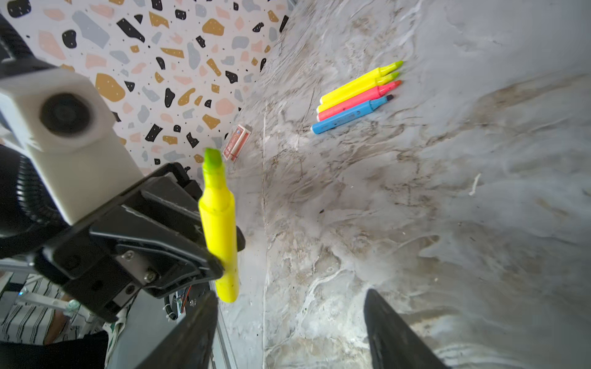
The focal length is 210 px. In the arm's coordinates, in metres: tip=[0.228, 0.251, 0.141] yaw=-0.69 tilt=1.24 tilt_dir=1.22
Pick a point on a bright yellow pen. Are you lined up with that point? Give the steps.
Bright yellow pen: at (221, 230)
Going straight down, the gripper lands at: (397, 319)
Gap right in the image ~ -0.010 m
Gap up in the image ~ 0.024 m
Image right, in the arm's axes = (cos(yaw), sin(yaw)) = (cos(-0.69), sin(-0.69)) = (0.771, -0.637)
Image up, in the arm's axes = (-sin(yaw), cos(yaw)) = (0.637, 0.771)
Move = gap right * image right + gap up * image up = -0.010 * (0.771, -0.637) + 0.024 * (0.637, 0.771) = (0.008, 0.025) m
Goal = tip + move = (0.228, 0.251) + (0.008, 0.025) = (0.236, 0.276) m
Length of the move = sqrt(0.008**2 + 0.025**2) = 0.026 m
Lined up (within 0.02 m)? 0.026 >= 0.02, so no
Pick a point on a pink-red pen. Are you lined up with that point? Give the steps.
Pink-red pen: at (357, 102)
Going straight down, the gripper lands at: (397, 319)
Gap right in the image ~ 0.027 m, ignoring height (the point only appears left of the landing spot because of the viewpoint)
Gap up in the image ~ 0.228 m
Image right, in the arm's axes = (cos(yaw), sin(yaw)) = (cos(-0.69), sin(-0.69)) = (0.771, -0.637)
Image up, in the arm's axes = (-sin(yaw), cos(yaw)) = (0.637, 0.771)
Move = gap right * image right + gap up * image up = 0.027 * (0.771, -0.637) + 0.228 * (0.637, 0.771) = (0.166, 0.159) m
Goal = tip + move = (0.228, 0.251) + (0.166, 0.159) = (0.394, 0.410) m
Length of the move = sqrt(0.166**2 + 0.159**2) = 0.230 m
Lined up (within 0.02 m)? 0.230 >= 0.02, so no
